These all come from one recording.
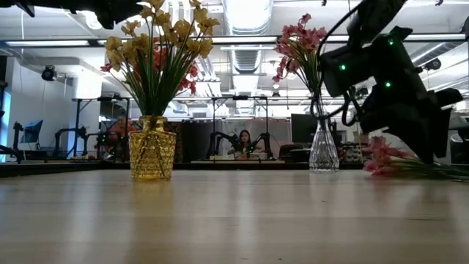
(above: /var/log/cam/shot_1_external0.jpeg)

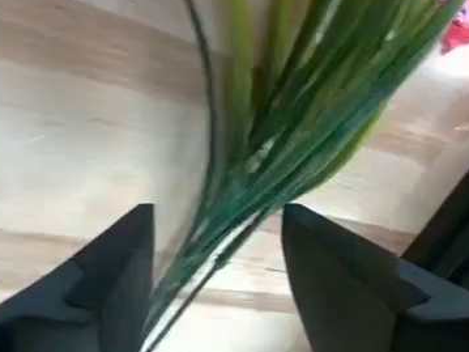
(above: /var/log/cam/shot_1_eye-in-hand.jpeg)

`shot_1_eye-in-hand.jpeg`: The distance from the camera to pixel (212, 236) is 5.9 inches.
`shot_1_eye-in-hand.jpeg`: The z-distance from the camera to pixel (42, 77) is 4.3 inches.
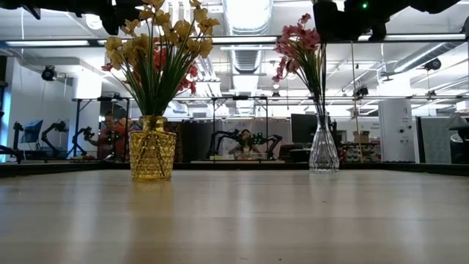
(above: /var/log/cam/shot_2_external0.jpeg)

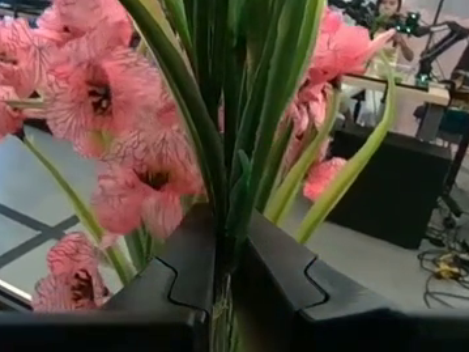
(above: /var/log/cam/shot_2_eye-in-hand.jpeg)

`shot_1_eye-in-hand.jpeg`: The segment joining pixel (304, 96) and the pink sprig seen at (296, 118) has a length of 0.3 inches.
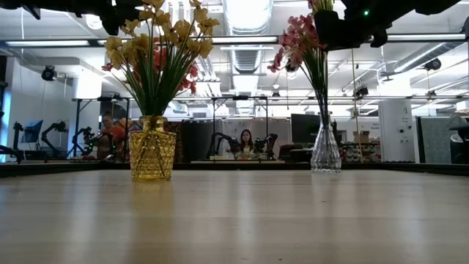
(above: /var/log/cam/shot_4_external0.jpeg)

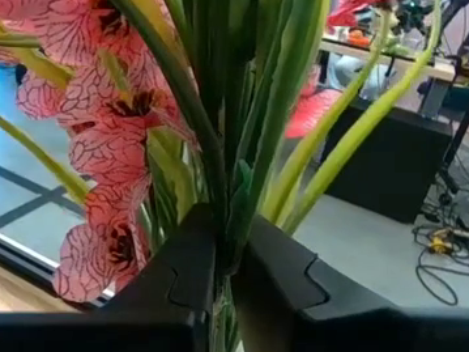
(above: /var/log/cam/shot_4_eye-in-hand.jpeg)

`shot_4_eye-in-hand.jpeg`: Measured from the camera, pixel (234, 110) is 3.7 inches away.
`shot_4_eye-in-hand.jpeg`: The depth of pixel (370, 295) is 2.6 inches.
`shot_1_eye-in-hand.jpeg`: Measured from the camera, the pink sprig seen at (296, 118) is 5.2 inches away.
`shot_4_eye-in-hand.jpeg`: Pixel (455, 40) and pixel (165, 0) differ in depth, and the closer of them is pixel (165, 0).
